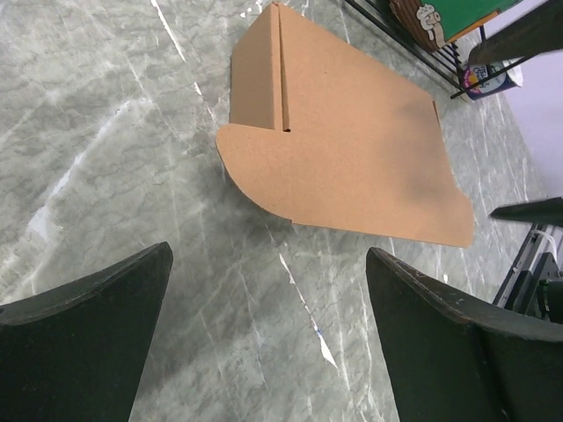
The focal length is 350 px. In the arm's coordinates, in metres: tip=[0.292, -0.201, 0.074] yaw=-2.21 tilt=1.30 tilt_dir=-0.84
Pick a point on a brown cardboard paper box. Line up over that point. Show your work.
Brown cardboard paper box: at (331, 142)
Going straight down, the gripper lands at: (206, 273)
Error right in the picture ≈ 0.042 m
Error up in the picture ≈ 0.072 m
Picture right, in the arm's axes = (cos(yaw), sin(yaw)) = (cos(-2.21), sin(-2.21)) = (-0.597, -0.803)
Picture up, in the arm's axes = (-sin(yaw), cos(yaw)) = (0.803, -0.597)
Move = error right * picture right + error up * picture up = 0.042 * (-0.597, -0.803) + 0.072 * (0.803, -0.597) = (0.033, -0.077) m
Goal = tip + move = (0.292, -0.201) + (0.033, -0.077) = (0.325, -0.278) m
Distance to move = sqrt(0.033^2 + (-0.077)^2) = 0.084 m
Already lined up (within 0.02 m)? 0.084 >= 0.02, so no
